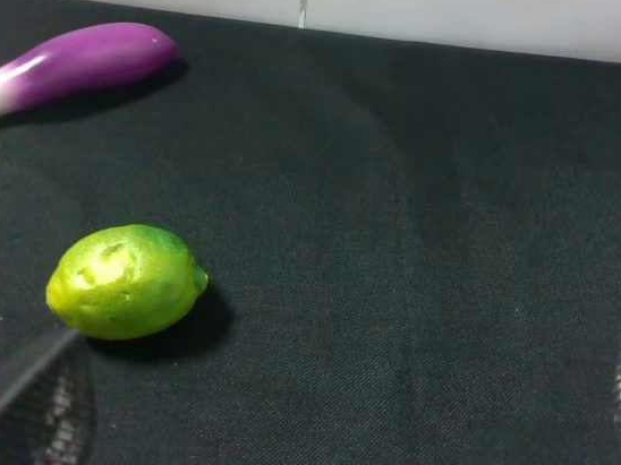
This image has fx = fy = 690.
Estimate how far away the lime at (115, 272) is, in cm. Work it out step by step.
Actual size ≈ 6.8 cm
Opposite edges: (89, 234), (156, 332)
Apparent size = sqrt((156 - 89)^2 + (332 - 234)^2) = 119 px
Distance from the camera = focal length * actual size / apparent size = 690 * 6.8 / 119 = 39.4 cm
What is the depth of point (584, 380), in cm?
43.2
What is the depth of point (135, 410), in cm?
38.5
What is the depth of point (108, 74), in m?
0.548
